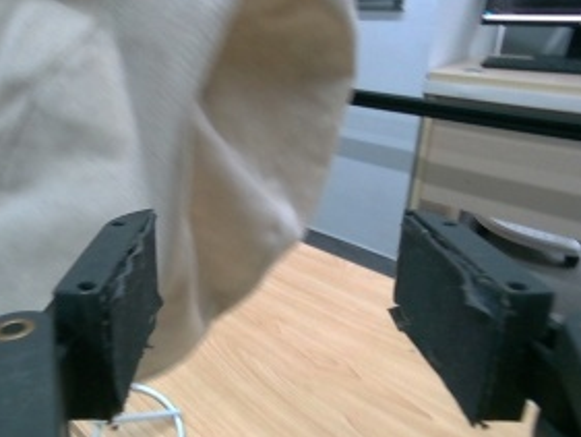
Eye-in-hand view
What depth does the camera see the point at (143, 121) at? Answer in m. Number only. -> 0.16
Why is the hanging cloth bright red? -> It isn't red; the hanging cloth is beige.
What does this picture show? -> A piece of beige fabric hangs near the two black jaws of a gripper, above a light wood-grain surface, with furniture and a screen in the background.
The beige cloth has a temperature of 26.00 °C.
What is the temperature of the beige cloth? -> The beige cloth's temperature is 26.00 °C.
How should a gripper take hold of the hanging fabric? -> Pinch a loose fold gently between the jaws and move slowly so that it doesn't snag.
